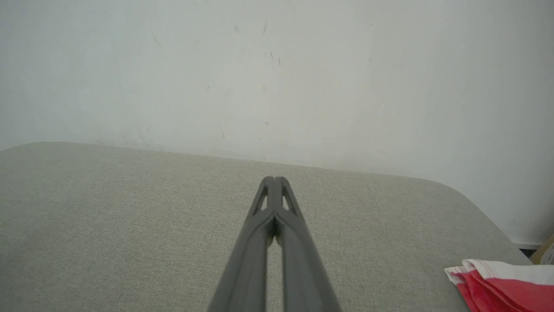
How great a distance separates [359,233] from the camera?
0.29m

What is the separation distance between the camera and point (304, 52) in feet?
1.57

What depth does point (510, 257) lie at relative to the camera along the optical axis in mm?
278

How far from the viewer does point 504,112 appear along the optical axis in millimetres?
480

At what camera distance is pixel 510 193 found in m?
0.58

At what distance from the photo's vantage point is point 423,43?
0.44 meters

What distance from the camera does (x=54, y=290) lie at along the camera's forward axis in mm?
202

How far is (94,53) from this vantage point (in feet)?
1.77

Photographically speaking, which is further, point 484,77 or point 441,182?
point 441,182

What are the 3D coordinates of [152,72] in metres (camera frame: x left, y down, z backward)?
(0.317, -0.213, -0.546)

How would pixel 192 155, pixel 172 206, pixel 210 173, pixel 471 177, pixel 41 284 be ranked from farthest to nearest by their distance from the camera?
1. pixel 471 177
2. pixel 192 155
3. pixel 210 173
4. pixel 172 206
5. pixel 41 284

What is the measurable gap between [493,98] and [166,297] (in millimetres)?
719

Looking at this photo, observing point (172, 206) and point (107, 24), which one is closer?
point (172, 206)

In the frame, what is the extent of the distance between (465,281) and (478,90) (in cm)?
45.5

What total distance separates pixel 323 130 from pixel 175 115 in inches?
16.21

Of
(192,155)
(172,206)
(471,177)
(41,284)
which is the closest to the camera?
(41,284)

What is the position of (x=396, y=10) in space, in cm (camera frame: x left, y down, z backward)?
(-24.4, -28.9, -41.6)

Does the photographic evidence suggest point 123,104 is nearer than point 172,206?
No

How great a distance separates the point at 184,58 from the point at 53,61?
401 millimetres

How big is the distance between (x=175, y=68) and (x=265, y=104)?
0.798 ft

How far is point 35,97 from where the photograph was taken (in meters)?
0.63

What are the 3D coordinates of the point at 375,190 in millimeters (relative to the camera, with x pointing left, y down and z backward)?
(-185, 66, -392)

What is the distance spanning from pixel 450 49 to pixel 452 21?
5.5cm
